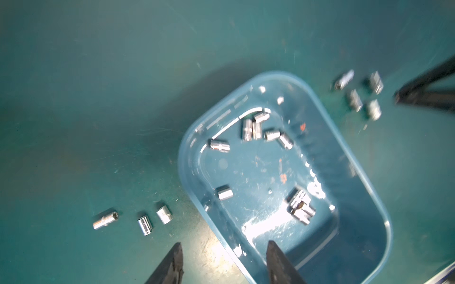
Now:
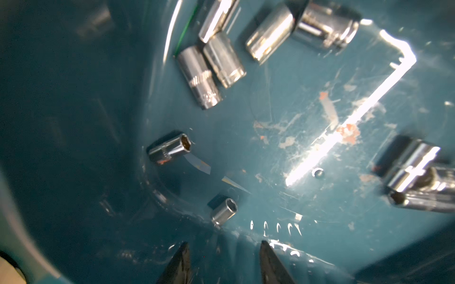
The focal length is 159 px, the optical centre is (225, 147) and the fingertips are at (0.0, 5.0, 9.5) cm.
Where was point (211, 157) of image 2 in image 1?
[231, 160]
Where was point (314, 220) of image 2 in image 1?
[259, 215]
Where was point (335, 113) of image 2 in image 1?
[281, 168]
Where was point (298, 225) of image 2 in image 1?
[251, 215]
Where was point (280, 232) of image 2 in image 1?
[242, 214]
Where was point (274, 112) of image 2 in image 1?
[263, 156]
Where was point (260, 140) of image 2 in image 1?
[255, 163]
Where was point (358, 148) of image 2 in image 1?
[285, 186]
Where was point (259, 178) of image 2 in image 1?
[247, 180]
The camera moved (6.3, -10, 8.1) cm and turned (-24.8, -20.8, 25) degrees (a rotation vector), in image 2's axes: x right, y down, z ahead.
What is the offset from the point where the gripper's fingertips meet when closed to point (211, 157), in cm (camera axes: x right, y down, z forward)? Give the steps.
Match in image 1: (231, 160)
Lens distortion: small
Without the rotation = (231, 160) rotated by (24.8, 20.8, -25) degrees = (283, 69)
Disparity in y = 69 − 157 = -88 px
Pixels from centre = 69 − 147 = -78 px
Depth = (focal length × move down − pixels from centre × move ahead) / disparity = (159 × (-10) − (-78) × 8.1) / (-88) = (-1590 − (-631.8)) / (-88) = -958.2 / (-88) = 10.9 cm
Right of the camera = (x − centre x) × depth / focal length = (211 − 225) × 10.9 / 159 = -1.0 cm
Down from the camera = (y − centre y) × depth / focal length = (157 − 147) × 10.9 / 159 = 0.7 cm
Offset = (right, down, depth) − fingertips = (-1.0, 0.7, 10.9) − (0.0, 5.0, 9.5) = (-1.0, -4.3, 1.4) cm
Between the fingers? no
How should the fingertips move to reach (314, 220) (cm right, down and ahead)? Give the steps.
Match in image 1: (259, 215)
Lens distortion: small
Without the rotation = (259, 215) rotated by (24.8, 20.8, -25) degrees = (336, 113)
Disparity in y = 113 − 220 = -107 px
Pixels from centre = 113 − 147 = -34 px
Depth = (focal length × move down − pixels from centre × move ahead) / disparity = (159 × (-10) − (-34) × 8.1) / (-107) = (-1590 − (-275.4)) / (-107) = -1314.6 / (-107) = 12.3 cm
Right of the camera ≈ 6.9 cm
Down from the camera ≈ 5.3 cm
Offset = (right, down, depth) − fingertips = (6.9, 5.3, 12.3) − (0.0, 5.0, 9.5) = (6.9, 0.3, 2.8) cm
Between the fingers? no
